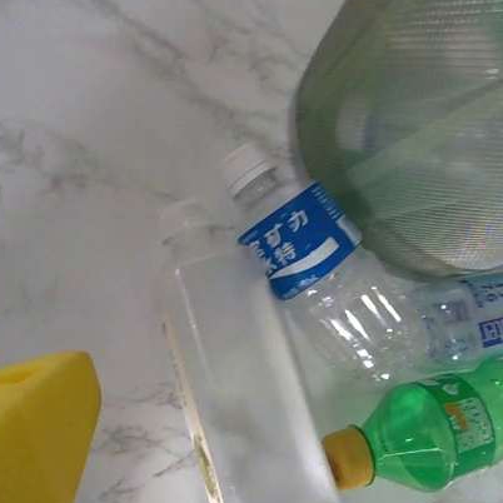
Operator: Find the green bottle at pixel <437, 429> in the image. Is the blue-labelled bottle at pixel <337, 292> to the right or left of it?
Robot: Left
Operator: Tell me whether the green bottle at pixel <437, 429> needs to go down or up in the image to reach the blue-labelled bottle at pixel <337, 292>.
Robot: Up
